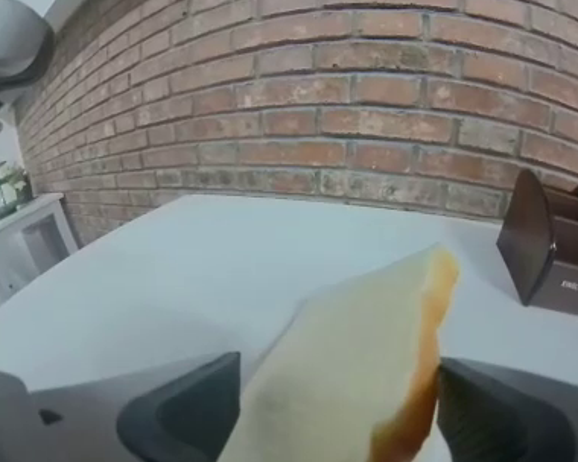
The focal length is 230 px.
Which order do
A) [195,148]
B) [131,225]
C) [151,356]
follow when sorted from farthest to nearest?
[195,148] > [131,225] > [151,356]

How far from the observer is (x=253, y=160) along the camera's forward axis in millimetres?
488

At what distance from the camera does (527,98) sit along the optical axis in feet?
0.739

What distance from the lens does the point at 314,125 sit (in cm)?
40.7

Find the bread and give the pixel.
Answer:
(364, 350)

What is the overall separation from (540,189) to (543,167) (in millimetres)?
210

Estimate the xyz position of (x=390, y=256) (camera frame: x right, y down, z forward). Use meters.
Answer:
(0.129, 0.032, 0.274)

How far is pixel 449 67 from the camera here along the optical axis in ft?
0.888

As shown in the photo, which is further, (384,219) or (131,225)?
(131,225)

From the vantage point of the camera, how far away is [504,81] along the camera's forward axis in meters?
0.235

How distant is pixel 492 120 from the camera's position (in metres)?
0.270

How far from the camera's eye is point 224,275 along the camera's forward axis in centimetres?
27.2

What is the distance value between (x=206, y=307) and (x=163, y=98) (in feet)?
1.787

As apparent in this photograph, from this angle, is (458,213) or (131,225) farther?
(131,225)

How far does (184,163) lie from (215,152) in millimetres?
106

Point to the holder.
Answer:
(560, 243)

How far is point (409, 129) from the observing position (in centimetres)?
33.9

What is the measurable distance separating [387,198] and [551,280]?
0.304 metres

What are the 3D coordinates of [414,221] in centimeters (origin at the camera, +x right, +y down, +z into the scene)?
(21.5, -2.0, 35.9)
